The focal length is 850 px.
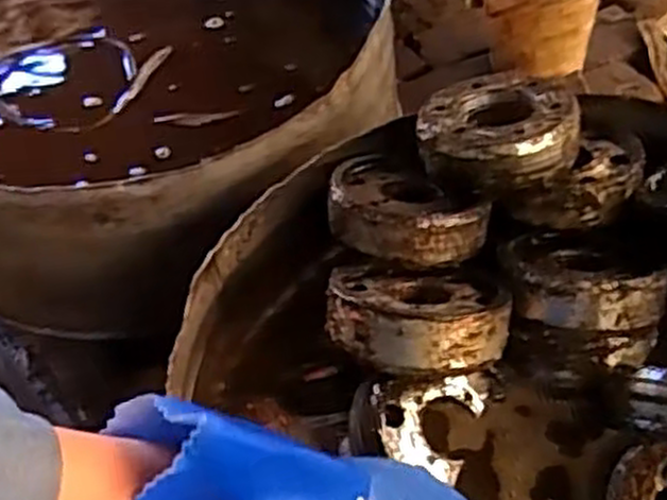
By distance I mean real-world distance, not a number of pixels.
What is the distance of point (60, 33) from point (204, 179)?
0.37 metres

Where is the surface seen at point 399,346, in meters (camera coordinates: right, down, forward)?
(0.041, 0.059, 0.519)

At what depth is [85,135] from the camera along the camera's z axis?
0.84 metres

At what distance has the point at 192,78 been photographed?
869 millimetres

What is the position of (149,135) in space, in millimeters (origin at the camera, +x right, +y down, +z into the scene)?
(-175, -109, 834)

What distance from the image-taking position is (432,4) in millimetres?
1199

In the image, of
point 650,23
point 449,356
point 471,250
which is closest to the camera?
point 449,356

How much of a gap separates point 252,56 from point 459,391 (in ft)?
1.47

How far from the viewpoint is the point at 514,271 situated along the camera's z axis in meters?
0.57

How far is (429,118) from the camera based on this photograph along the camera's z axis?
24.70 inches

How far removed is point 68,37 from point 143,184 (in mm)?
341

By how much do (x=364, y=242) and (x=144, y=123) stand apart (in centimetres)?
33.7

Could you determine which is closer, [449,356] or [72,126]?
[449,356]

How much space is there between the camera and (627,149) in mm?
655

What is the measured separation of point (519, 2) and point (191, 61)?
396 millimetres

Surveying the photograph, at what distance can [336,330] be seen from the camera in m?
0.55

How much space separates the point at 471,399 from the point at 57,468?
11.88 inches

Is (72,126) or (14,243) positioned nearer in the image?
(14,243)

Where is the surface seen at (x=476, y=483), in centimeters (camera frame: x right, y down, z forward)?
(9.2, 15.0, 53.6)

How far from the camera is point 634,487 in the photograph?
47.5 cm

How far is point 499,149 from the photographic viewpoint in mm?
584

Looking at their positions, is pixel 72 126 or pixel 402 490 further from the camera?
pixel 72 126

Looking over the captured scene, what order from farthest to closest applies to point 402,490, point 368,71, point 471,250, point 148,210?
1. point 368,71
2. point 148,210
3. point 471,250
4. point 402,490
